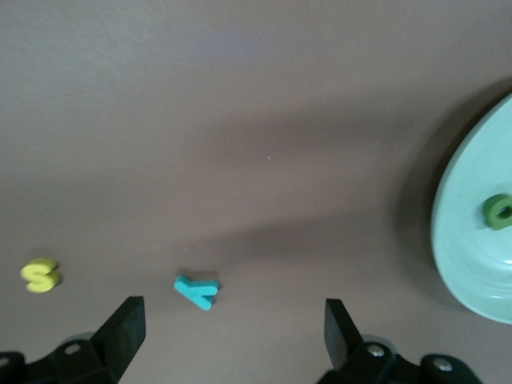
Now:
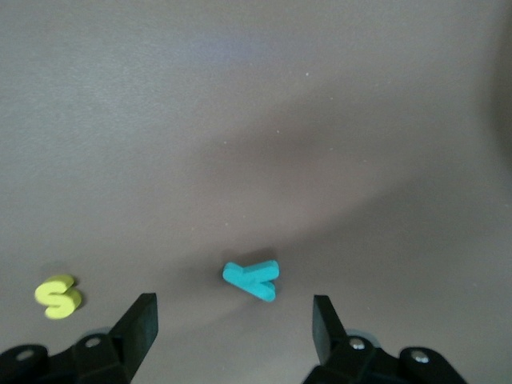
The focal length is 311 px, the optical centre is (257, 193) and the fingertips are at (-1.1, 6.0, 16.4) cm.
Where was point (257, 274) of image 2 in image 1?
[200, 289]
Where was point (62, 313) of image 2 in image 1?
[41, 288]
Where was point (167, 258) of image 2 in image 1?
[134, 263]
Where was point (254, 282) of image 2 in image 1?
[196, 294]
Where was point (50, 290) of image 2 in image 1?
[34, 271]
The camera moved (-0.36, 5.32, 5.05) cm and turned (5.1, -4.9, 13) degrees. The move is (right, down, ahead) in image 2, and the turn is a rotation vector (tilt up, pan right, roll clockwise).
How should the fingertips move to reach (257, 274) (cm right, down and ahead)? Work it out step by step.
In image 1: (200, 289)
Lens distortion: small
With the camera's turn undone = (200, 289) rotated by (-5.1, 4.9, -13) degrees = (252, 327)
Shift in y = 327 - 274 = 53 px
Pixels from centre = 327 - 193 = 134 px
Depth = (focal length × move down - pixels from centre × move ahead) / shift = (311 × 5.32 - 134 × 5.05) / 53 = (1654.52 - 676.7) / 53 = 977.82 / 53 = 18.4 cm
Right of the camera = (x - centre x) × depth / focal length = (257 - 257) × 18.4 / 311 = 0.0 cm
Down from the camera = (y - centre y) × depth / focal length = (274 - 193) × 18.4 / 311 = 4.8 cm
Offset = (right, down, depth) - fingertips = (0.0, 4.8, 18.4) - (-1.1, 6.0, 16.4) = (1.1, -1.2, 2.0) cm
Would the fingertips close on that exact spot? no
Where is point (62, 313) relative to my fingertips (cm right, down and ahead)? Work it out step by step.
In image 1: (41, 288)
Lens distortion: small
With the camera's turn undone = (41, 288) rotated by (-5.1, 4.9, -13) degrees = (100, 357)
Shift in y = 357 - 313 = 44 px
Pixels from centre = 357 - 193 = 164 px
Depth = (focal length × move down - pixels from centre × move ahead) / shift = (311 × 5.32 - 164 × 5.05) / 44 = (1654.52 - 828.2) / 44 = 826.32 / 44 = 18.8 cm
Right of the camera ≈ -12.1 cm
Down from the camera ≈ 7.3 cm
Offset = (right, down, depth) - fingertips = (-12.1, 7.3, 18.8) - (-1.1, 6.0, 16.4) = (-11.0, 1.3, 2.4) cm
Would the fingertips close on that exact spot? no
